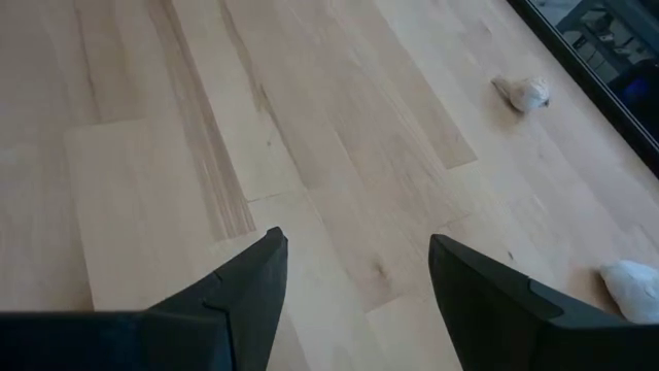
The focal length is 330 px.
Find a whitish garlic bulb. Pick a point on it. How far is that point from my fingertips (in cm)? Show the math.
Where the fingertips would meet: pixel (364, 243), depth ≈ 10.9 cm
Whitish garlic bulb: pixel (525, 92), depth ≈ 38.1 cm
Ahead = object depth - fingertip depth = 38.1 - 10.9 = 27.2 cm
Right of the fingertips ≈ 21.3 cm
Down from the fingertips ≈ -12.7 cm
Total distance = sqrt(ahead^2 + right^2 + down^2) = sqrt(27.2^2 + 21.3^2 + (-12.7)^2) = 36.8 cm
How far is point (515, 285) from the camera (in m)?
0.07
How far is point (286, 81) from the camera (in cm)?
29.3
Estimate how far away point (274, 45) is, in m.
0.31
